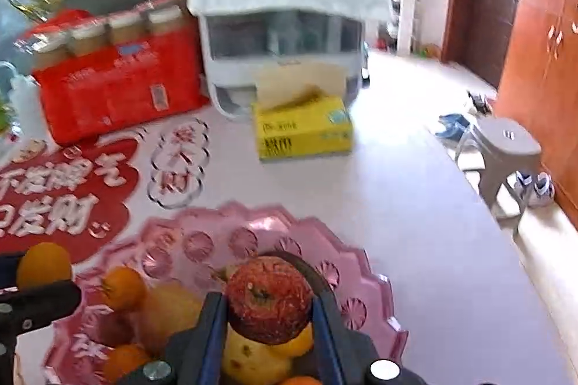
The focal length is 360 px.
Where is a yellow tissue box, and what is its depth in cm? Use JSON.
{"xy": [314, 127], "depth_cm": 46.8}
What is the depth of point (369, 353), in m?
0.087
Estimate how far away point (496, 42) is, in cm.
216.7
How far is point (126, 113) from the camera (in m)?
0.566
